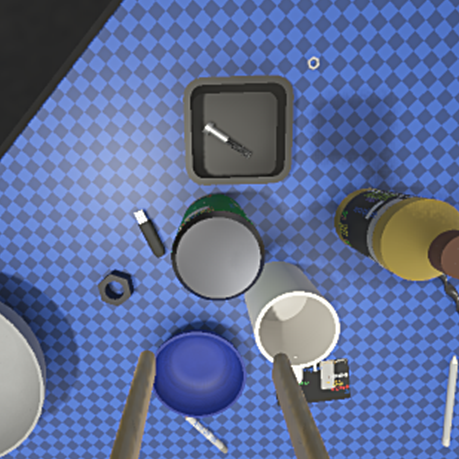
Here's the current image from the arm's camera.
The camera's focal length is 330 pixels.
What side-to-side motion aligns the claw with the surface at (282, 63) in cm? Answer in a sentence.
The side offset from the fingertips to the surface at (282, 63) works out to 7.3 cm right.

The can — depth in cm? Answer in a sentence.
The depth of the can is 22.5 cm.

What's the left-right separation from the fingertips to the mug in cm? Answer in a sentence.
Compared with the fingertips, the mug sits off to the side by 9.6 cm right.

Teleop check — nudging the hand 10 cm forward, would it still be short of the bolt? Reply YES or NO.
YES

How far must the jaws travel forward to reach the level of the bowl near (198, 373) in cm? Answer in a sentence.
Along the gripper's pointing direction, the bowl near (198, 373) lies ahead of the fingertips by 23.0 cm.

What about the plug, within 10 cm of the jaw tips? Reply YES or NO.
NO

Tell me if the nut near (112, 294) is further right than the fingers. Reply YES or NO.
NO

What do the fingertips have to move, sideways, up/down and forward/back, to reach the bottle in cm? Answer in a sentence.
The hand-frame displacement from the fingertips to the bottle is 14.5 cm right, 1.0 cm up and 12.8 cm forward.

